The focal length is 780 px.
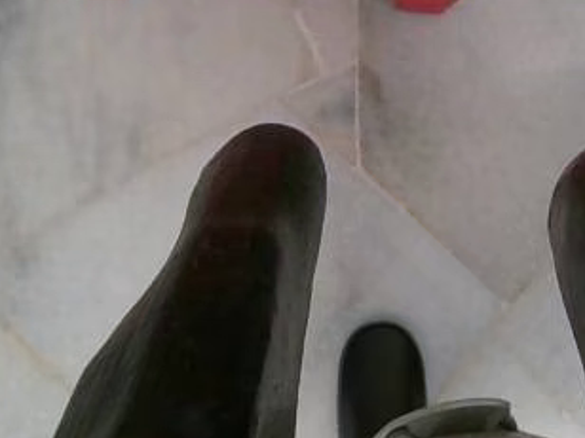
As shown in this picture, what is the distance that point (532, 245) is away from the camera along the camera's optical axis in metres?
0.635

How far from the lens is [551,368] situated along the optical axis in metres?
0.630

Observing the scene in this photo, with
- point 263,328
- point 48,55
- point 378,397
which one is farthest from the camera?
point 48,55

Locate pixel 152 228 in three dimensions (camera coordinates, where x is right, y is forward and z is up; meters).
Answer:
(-0.114, 0.664, -0.007)

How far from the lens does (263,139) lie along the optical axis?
100mm

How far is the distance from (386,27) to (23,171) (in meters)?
0.328

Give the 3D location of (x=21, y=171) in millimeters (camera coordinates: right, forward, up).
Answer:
(-225, 677, 41)

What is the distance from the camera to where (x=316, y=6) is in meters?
0.657

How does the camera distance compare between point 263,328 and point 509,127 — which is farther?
point 509,127

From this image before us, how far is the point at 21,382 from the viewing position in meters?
0.671

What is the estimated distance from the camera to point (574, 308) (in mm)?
98

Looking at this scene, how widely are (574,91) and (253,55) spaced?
10.89 inches

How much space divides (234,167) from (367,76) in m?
0.574

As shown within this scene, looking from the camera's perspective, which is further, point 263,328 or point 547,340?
point 547,340

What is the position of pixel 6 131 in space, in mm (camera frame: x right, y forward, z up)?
(-239, 680, 75)

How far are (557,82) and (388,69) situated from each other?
5.75 inches

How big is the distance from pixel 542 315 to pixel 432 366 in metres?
0.101

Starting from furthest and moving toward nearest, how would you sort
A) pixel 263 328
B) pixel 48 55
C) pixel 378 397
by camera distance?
pixel 48 55 → pixel 378 397 → pixel 263 328

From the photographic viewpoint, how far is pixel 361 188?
648 millimetres

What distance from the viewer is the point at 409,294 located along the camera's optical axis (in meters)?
0.642

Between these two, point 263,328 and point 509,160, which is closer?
point 263,328

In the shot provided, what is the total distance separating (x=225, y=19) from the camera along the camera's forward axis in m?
0.664

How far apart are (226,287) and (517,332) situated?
601mm
